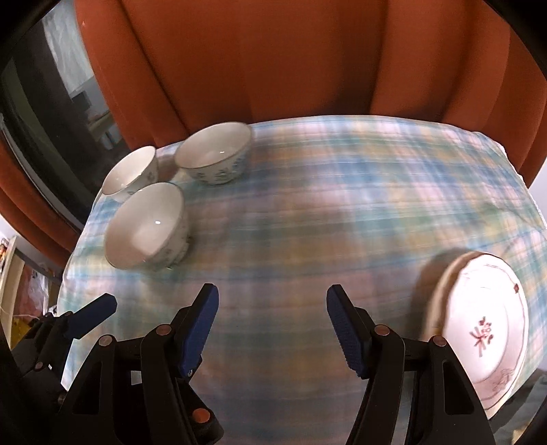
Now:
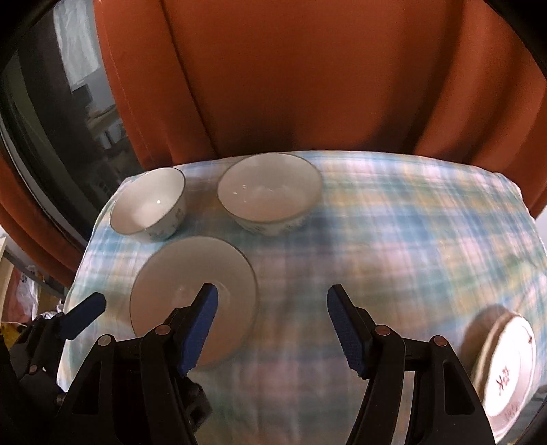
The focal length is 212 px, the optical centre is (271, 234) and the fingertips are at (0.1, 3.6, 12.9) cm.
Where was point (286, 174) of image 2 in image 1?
[230, 137]
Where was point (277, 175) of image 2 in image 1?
[224, 140]
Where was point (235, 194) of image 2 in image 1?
[191, 158]
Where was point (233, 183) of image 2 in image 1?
[189, 149]
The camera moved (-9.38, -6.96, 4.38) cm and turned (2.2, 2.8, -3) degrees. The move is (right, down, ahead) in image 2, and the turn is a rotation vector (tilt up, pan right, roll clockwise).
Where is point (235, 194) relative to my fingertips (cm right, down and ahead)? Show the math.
Same point in image 1: (191, 158)
Lens distortion: too large to triangulate
Estimated depth ≈ 26.7 cm
Right of the camera = (x − centre x) × depth ÷ focal length = (235 − 271) × 26.7 ÷ 212 = -4.5 cm
Down from the camera = (y − centre y) × depth ÷ focal length = (194 − 234) × 26.7 ÷ 212 = -5.0 cm
From the fingertips = (right, down, depth) − fingertips = (-4.5, -5.0, 26.7) − (0.1, 3.6, 12.9) = (-4.6, -8.6, 13.8) cm
Between the fingers? no
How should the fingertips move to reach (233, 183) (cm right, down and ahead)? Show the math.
Same point in image 1: (189, 149)
Lens distortion: too large to triangulate
Estimated depth ≈ 26.4 cm
Right of the camera ≈ -4.9 cm
Down from the camera ≈ -6.6 cm
From the fingertips = (right, down, depth) − fingertips = (-4.9, -6.6, 26.4) − (0.1, 3.6, 12.9) = (-5.0, -10.2, 13.5) cm
Between the fingers? no
